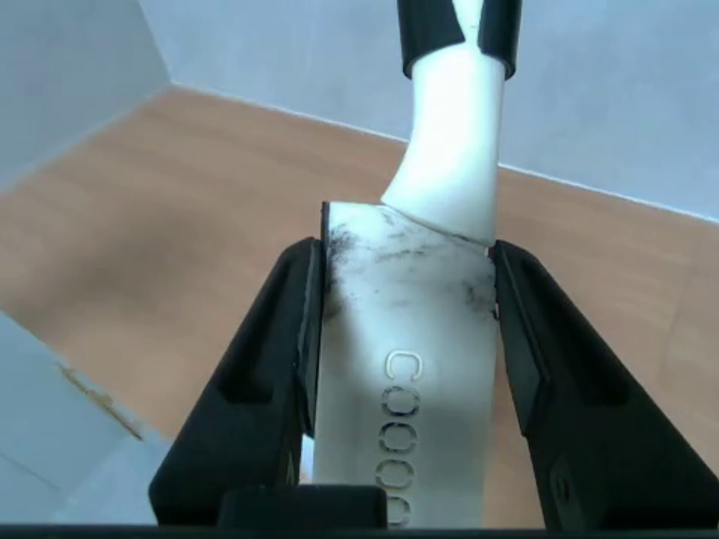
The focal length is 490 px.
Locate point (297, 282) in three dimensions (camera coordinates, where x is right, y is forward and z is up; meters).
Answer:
(-0.014, 0.115, -0.003)

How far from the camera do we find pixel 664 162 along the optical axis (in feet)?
2.086

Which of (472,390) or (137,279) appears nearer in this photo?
(472,390)

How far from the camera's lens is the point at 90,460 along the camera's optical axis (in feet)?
4.183

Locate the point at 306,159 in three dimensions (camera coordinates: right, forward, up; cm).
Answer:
(-9.7, 90.0, 20.2)

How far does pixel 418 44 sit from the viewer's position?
0.429 feet

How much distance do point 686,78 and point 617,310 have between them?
0.932 ft

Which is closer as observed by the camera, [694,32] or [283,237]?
[694,32]

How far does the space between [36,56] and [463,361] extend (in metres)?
1.075

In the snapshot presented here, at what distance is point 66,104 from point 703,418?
1.143 m

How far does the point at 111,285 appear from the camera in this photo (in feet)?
2.442

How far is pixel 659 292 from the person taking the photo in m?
0.580

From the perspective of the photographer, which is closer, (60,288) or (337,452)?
(337,452)

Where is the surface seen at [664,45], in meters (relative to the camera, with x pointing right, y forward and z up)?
(0.352, 0.550, 0.258)

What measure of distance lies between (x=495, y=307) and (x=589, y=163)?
0.662 metres

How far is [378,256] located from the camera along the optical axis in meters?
0.132

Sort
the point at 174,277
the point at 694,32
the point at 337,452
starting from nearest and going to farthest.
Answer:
the point at 337,452 → the point at 694,32 → the point at 174,277

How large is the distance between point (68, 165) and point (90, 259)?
13.01 inches

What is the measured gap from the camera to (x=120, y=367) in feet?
2.066

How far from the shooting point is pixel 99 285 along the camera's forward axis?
749 millimetres

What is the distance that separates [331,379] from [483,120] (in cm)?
8.0

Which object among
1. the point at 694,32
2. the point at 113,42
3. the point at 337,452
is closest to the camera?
the point at 337,452

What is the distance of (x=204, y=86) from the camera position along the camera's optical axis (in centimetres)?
110.1
